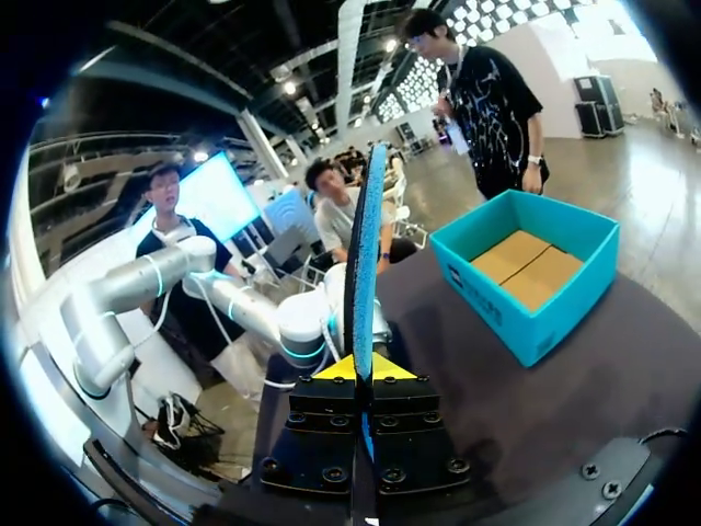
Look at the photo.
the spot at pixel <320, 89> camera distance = 518.3 cm.
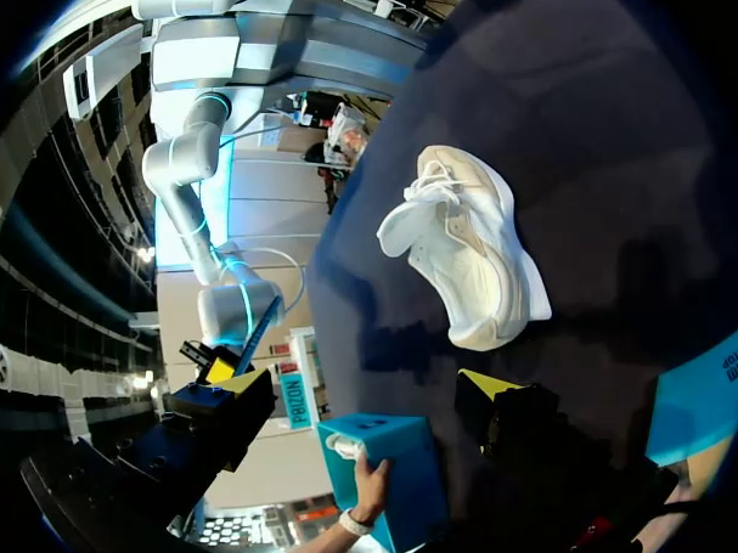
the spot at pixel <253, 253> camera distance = 220.6 cm.
